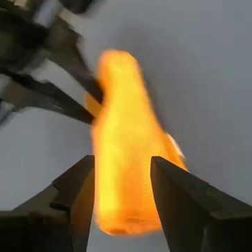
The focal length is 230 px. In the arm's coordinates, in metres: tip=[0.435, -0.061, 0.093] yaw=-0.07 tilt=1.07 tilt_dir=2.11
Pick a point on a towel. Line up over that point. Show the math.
Towel: at (125, 140)
Going straight down, the gripper lands at: (205, 189)
Error right in the picture ≈ -0.033 m
Error up in the picture ≈ 0.035 m
Picture right, in the arm's axes = (cos(yaw), sin(yaw)) = (cos(-0.07), sin(-0.07)) = (0.998, -0.070)
Picture up, in the arm's axes = (-sin(yaw), cos(yaw)) = (0.070, 0.998)
Move = error right × picture right + error up × picture up = -0.033 × (0.998, -0.070) + 0.035 × (0.070, 0.998) = (-0.030, 0.037) m
Goal = tip + move = (0.435, -0.061) + (-0.030, 0.037) = (0.405, -0.024) m
Length of the move = √((-0.030)² + 0.037²) = 0.048 m
Lined up already (within 0.02 m)? 0.048 ≥ 0.02, so no
